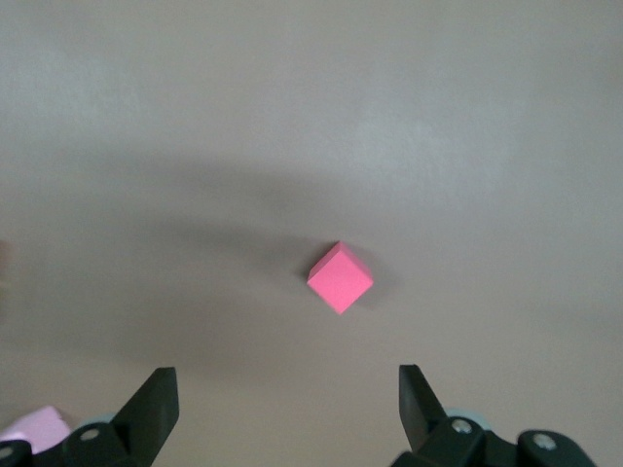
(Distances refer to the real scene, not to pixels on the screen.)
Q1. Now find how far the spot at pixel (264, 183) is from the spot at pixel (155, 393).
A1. 40.2 cm.

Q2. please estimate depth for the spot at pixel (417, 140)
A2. 48.9 cm.

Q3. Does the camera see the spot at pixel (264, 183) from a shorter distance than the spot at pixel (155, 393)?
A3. No.

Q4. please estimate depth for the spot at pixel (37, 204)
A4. 53.1 cm.

